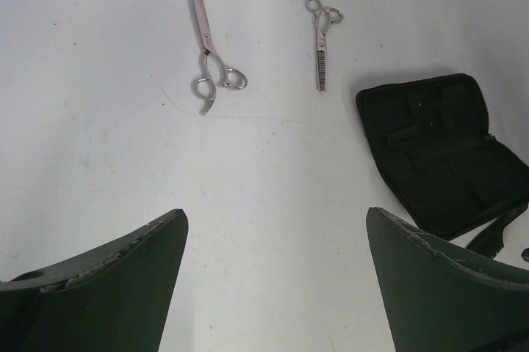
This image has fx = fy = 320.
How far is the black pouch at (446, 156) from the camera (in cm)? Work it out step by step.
Real size ≈ 20.5 cm
Edges: (399, 83), (488, 220)
Size in the image = √((488 − 399)² + (220 − 83)²) = 163 px
Distance from the camera = focal length × real size / size in the image = 320 × 20.5 / 163 = 40.2 cm
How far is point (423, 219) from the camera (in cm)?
36.1
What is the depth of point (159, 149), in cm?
31.7
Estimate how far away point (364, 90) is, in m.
0.407
